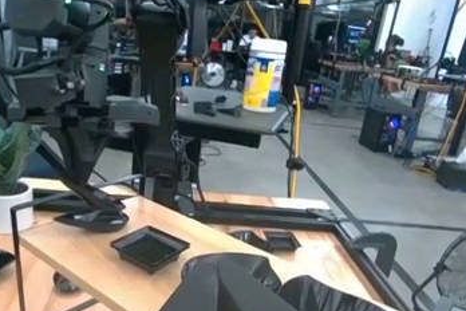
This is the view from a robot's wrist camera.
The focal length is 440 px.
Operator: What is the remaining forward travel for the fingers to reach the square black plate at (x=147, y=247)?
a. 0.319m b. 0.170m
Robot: a. 0.319m
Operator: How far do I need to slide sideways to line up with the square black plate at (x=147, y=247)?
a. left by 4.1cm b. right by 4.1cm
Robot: a. left by 4.1cm
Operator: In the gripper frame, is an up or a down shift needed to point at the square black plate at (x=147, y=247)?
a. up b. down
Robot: b. down
